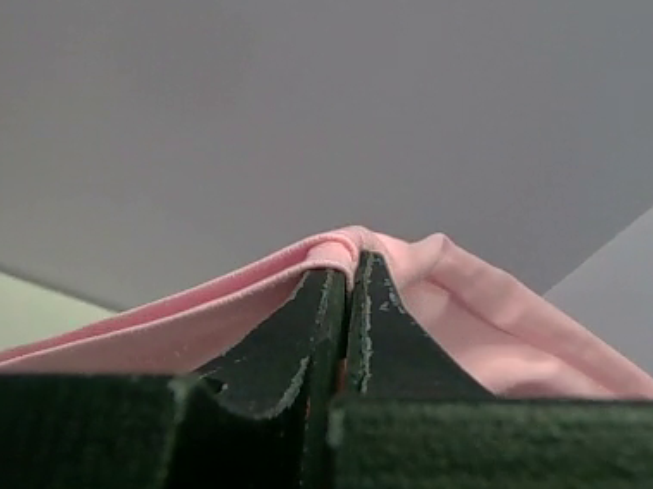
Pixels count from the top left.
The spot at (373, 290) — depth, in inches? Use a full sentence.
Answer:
The distance from the camera to the spot at (373, 290) is 4.6 inches.
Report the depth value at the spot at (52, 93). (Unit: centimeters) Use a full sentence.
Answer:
Seen from the camera, the spot at (52, 93) lies at a depth of 69.4 centimeters.
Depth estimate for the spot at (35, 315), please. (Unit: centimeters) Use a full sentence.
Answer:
The camera is separated from the spot at (35, 315) by 84.7 centimeters.
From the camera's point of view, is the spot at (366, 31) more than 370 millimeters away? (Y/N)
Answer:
Y.
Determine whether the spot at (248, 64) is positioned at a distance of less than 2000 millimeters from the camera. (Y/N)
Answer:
Y.
